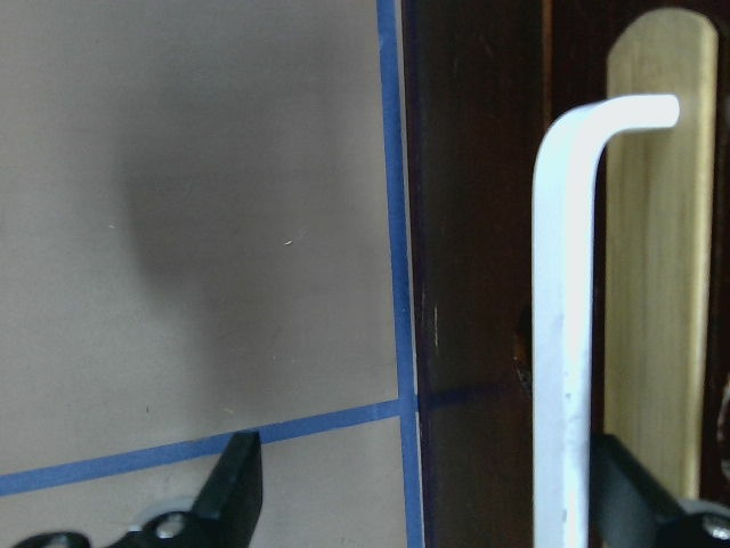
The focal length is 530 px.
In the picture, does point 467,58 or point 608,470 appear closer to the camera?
point 608,470

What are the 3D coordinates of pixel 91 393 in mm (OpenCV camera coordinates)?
(-133, 57, 251)

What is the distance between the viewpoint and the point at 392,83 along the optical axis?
0.273 m

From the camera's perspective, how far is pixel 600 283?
149 millimetres

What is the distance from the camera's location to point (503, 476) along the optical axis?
0.225m

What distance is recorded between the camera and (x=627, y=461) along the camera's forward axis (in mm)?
121

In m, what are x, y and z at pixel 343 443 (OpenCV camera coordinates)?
(-0.017, 0.094, 0.295)

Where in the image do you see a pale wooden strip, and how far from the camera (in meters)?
(656, 228), 0.130 meters

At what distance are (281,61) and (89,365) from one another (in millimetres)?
170

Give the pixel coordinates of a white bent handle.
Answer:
(565, 320)

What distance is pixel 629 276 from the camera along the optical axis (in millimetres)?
139

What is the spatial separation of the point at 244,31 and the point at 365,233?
0.112m

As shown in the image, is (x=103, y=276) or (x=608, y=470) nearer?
(x=608, y=470)

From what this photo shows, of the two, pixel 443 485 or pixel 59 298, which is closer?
pixel 59 298

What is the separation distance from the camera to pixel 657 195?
0.422 ft

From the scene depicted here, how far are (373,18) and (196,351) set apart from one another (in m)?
0.187

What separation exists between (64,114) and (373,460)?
23.2cm

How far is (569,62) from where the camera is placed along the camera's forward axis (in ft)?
0.522

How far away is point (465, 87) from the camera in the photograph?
0.710 ft
